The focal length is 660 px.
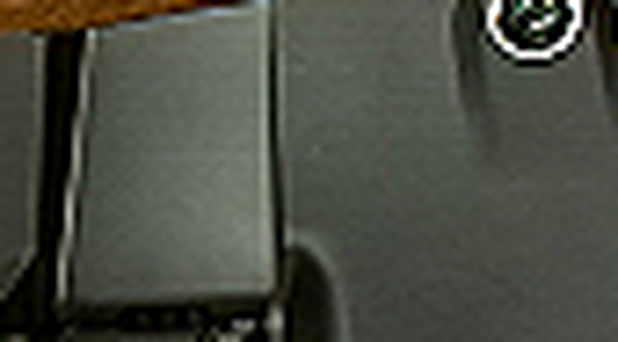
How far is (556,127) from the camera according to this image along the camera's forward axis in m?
0.41

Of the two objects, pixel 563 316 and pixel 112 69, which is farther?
pixel 112 69

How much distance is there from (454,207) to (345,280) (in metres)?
0.08

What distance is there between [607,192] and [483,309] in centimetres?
10.1

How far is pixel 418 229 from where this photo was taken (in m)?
0.42

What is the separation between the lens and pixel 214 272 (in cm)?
47.0

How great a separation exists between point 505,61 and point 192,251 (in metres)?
0.25

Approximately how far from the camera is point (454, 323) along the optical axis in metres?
0.41

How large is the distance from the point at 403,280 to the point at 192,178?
17.5cm

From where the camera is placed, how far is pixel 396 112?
0.43 meters

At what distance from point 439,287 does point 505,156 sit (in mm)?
91

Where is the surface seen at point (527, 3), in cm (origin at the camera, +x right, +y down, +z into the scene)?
(13.7, -10.6, 41.3)

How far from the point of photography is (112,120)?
1.704 ft

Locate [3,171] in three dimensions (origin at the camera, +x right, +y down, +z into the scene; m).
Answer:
(-0.237, 0.000, 0.503)

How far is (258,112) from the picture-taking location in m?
0.48

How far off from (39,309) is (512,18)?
38.8 cm

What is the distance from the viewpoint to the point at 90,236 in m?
0.50

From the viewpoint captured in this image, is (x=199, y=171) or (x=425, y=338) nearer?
(x=425, y=338)

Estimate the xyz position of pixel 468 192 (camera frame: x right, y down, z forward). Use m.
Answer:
(0.099, 0.013, 0.417)

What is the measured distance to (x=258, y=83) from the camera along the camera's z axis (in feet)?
1.61
